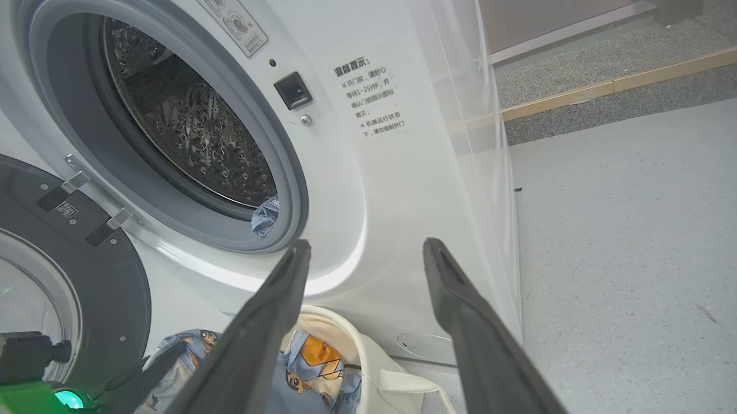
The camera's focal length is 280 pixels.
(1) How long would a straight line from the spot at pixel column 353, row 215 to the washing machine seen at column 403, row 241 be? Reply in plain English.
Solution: About 6 centimetres.
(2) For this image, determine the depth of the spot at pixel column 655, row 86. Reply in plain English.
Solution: I'd say 68 centimetres.
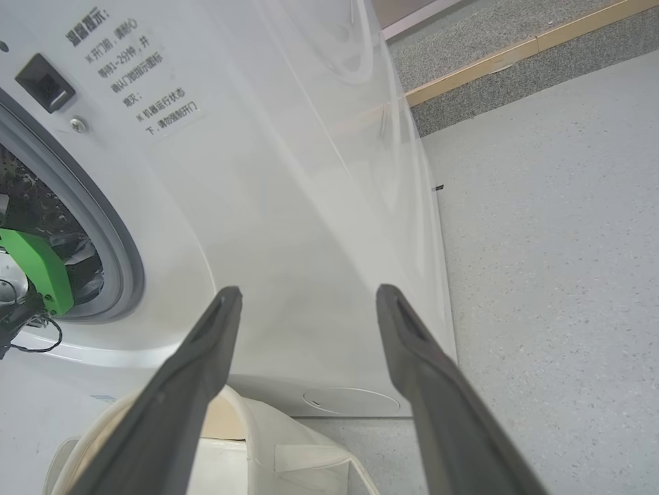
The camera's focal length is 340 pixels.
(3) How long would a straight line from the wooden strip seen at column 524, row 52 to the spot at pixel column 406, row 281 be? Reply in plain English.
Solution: About 72 centimetres.
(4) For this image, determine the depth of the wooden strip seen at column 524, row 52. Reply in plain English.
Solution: I'd say 73 centimetres.
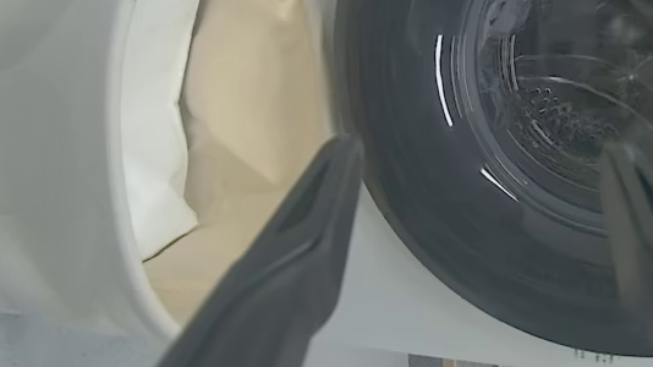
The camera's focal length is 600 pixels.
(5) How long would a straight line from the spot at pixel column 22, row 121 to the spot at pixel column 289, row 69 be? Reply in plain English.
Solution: About 18 centimetres.
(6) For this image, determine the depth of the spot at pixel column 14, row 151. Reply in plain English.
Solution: I'd say 37 centimetres.
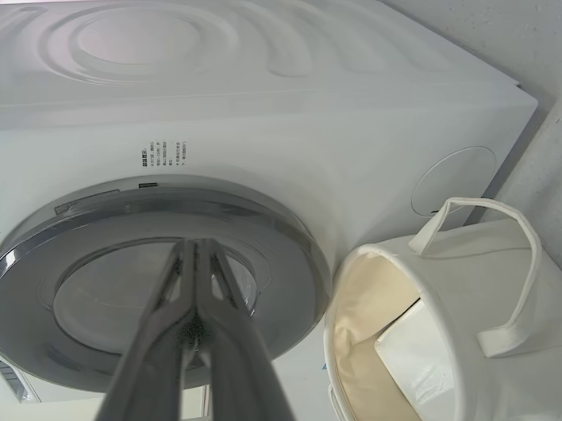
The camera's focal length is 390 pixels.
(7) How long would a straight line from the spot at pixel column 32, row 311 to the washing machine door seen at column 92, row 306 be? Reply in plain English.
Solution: About 10 centimetres.
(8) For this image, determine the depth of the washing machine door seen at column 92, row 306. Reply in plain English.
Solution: I'd say 56 centimetres.
